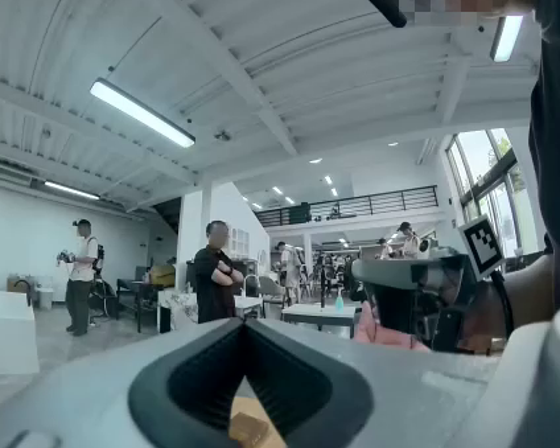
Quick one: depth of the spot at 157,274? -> Maybe 3309 millimeters.
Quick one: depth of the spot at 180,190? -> Maybe 3458 millimeters.
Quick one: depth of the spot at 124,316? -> Maybe 3165 millimeters.
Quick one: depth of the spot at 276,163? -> Maybe 2726 millimeters.
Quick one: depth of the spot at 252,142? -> Maybe 2589 millimeters.
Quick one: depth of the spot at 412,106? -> Maybe 1962 millimeters.
